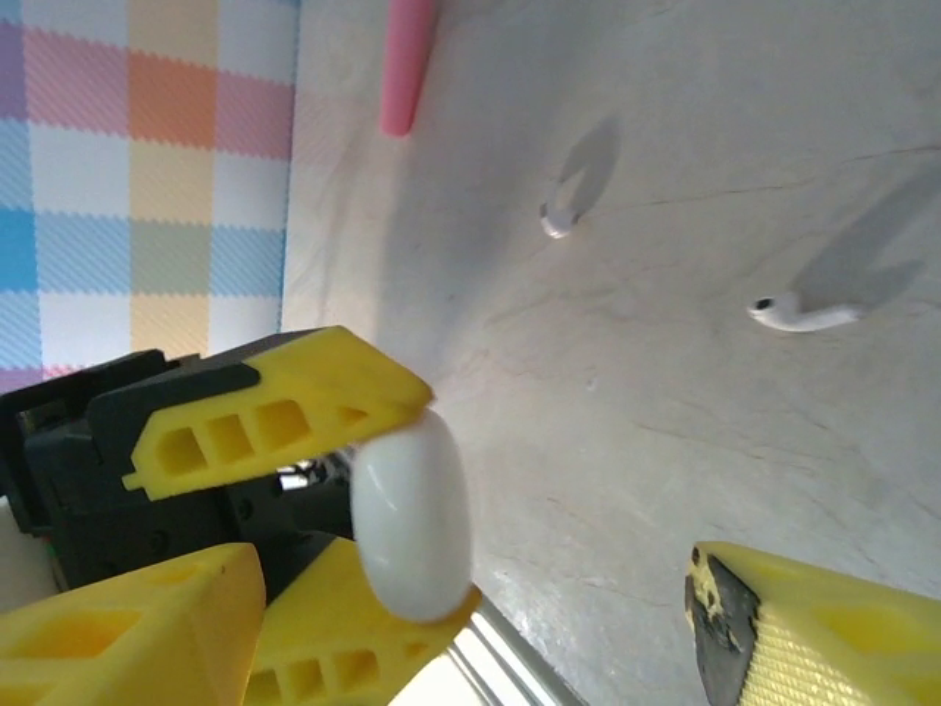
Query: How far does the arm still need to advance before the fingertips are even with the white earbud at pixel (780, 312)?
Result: Looks like 11.9 cm.
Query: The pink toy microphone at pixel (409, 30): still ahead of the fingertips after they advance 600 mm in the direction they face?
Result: no
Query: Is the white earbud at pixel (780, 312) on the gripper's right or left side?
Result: Pretty sure it's right.
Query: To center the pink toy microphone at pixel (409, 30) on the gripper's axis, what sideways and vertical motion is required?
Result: You'd move 4.0 cm left and 9.8 cm up.
